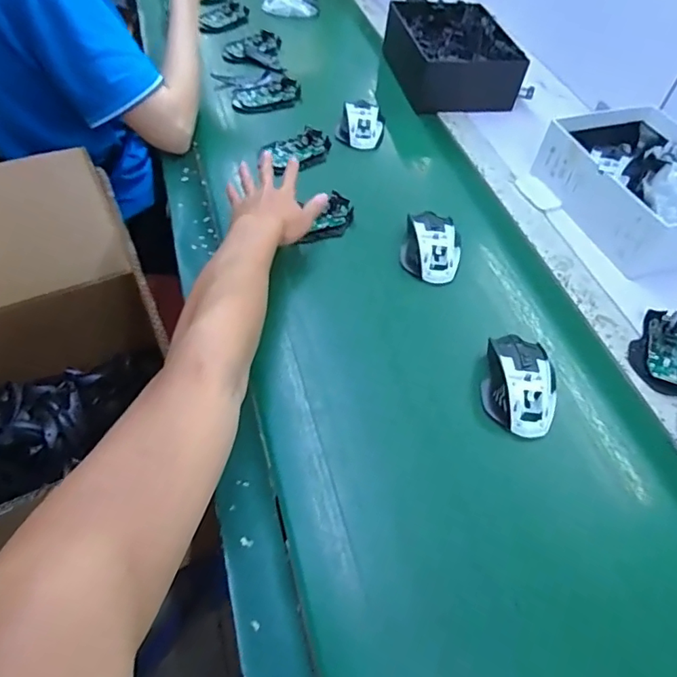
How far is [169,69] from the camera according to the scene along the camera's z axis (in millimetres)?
693

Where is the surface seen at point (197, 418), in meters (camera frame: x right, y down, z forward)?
(-0.090, 0.051, 0.330)

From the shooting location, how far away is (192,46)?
2.362 feet

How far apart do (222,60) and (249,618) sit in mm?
897

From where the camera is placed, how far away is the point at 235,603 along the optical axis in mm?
406

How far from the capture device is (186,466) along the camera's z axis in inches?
12.27

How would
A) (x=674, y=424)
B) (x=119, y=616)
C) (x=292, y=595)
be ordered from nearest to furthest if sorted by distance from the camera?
(x=119, y=616) → (x=292, y=595) → (x=674, y=424)

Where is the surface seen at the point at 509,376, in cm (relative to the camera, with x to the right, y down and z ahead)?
(17.3, 3.8, 52.0)

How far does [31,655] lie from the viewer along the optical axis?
0.662ft

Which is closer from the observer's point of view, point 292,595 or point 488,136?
point 292,595

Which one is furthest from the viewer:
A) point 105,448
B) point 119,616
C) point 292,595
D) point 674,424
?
point 674,424

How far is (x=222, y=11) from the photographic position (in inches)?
39.73

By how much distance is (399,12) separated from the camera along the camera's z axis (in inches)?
36.50

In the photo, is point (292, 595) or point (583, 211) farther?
point (583, 211)

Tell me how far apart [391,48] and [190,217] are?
1.811 ft

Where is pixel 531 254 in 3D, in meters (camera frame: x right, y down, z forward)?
(0.252, -0.110, 0.674)

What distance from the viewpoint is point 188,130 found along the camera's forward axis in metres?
0.724

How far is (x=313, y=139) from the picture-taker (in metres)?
0.776

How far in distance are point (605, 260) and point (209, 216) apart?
52.4 centimetres

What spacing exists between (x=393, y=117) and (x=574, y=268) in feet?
1.274

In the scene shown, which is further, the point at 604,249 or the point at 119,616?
the point at 604,249

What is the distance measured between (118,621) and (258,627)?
197 mm

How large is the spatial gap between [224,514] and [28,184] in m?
0.572
